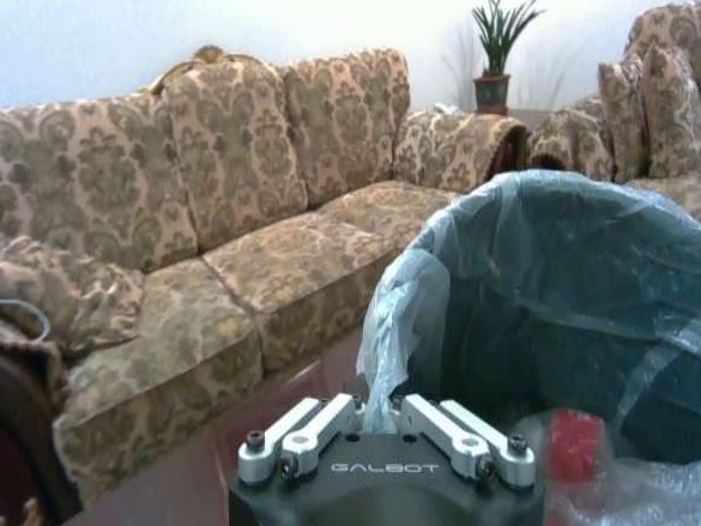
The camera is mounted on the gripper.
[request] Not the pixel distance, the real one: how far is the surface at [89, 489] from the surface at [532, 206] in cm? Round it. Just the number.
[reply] 119
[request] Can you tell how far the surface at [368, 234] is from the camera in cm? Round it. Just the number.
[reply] 155
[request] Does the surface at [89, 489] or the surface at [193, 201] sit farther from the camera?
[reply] surface at [193, 201]
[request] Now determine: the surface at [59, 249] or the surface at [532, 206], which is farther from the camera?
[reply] surface at [59, 249]
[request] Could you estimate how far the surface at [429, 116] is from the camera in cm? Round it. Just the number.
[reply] 209
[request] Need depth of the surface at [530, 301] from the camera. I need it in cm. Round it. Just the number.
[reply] 28
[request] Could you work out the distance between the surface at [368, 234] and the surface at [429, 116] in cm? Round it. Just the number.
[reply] 82
